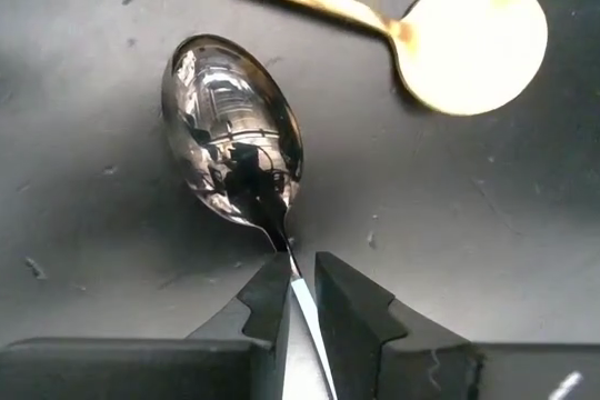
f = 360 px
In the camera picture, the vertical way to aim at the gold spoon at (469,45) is up.
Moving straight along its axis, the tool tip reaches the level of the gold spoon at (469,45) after 24 millimetres.
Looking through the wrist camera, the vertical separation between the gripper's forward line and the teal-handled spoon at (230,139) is 40 millimetres up.
